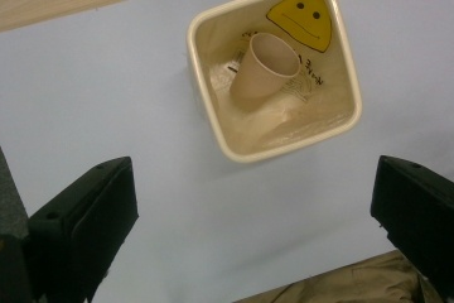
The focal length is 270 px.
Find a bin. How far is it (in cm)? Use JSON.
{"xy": [207, 89], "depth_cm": 27.7}
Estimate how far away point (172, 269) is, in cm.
44.1
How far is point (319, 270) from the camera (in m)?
0.465
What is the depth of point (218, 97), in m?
0.402
